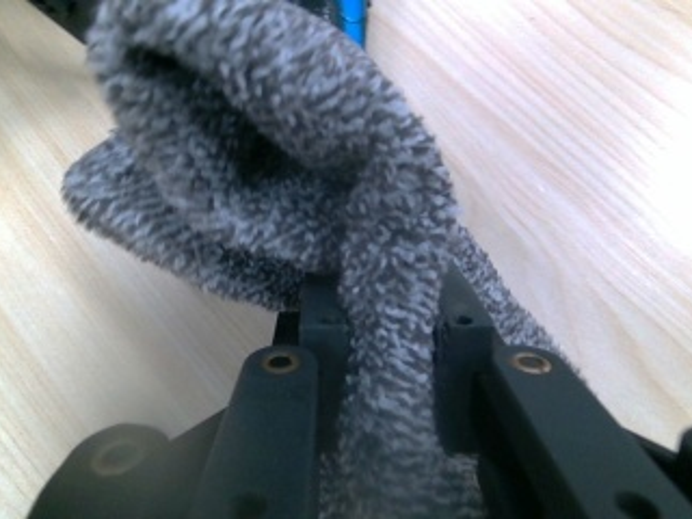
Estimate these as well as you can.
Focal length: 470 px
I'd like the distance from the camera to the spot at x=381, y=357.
Approx. 0.076 metres
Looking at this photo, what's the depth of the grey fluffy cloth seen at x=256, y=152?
Approx. 0.091 metres
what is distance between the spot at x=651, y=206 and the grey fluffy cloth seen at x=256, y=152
Approx. 0.164 metres
